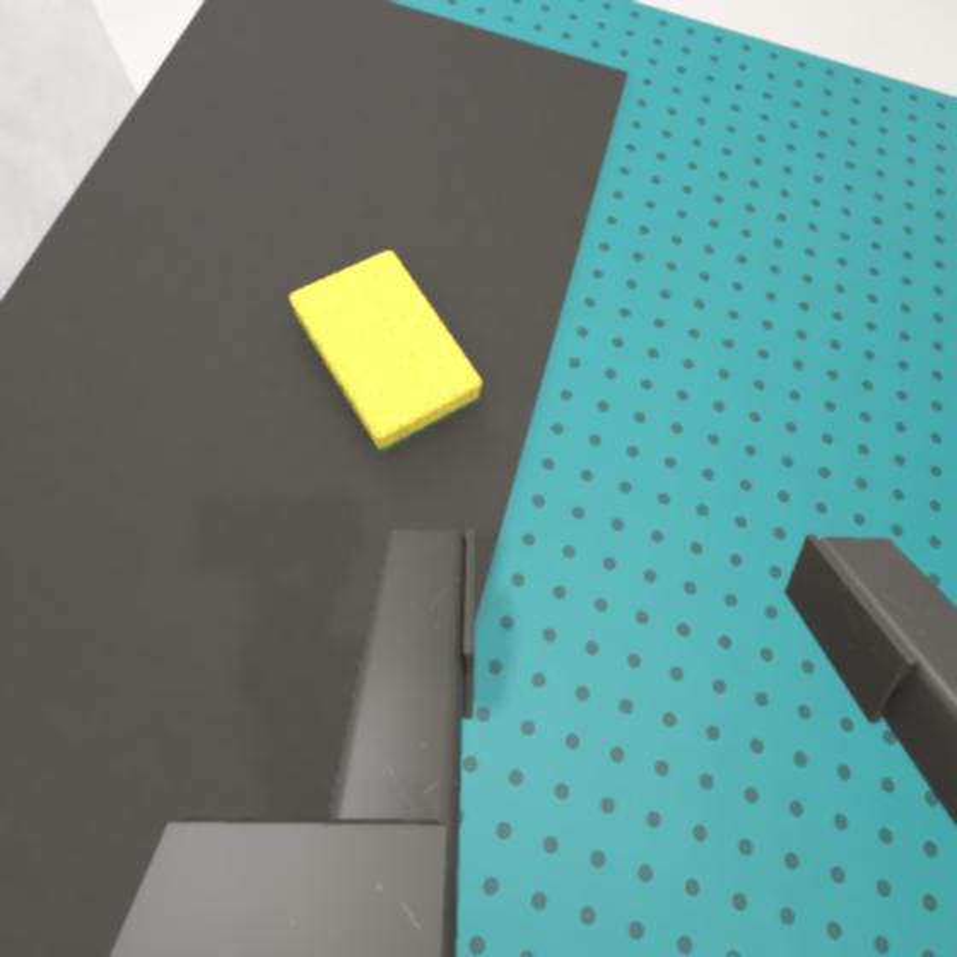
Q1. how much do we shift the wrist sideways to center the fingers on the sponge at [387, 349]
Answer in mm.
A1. Maybe 80 mm to the left.

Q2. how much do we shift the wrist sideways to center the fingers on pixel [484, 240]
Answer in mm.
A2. Maybe 21 mm to the left.

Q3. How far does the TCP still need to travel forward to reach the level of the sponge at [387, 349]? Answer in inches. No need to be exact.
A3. Looks like 10 in.

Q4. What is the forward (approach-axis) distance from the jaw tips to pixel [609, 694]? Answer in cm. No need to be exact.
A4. Around 14 cm to go.

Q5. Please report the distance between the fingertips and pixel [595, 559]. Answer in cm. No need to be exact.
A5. 26 cm from the fingertips.

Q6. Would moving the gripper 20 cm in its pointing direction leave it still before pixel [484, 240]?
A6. Yes

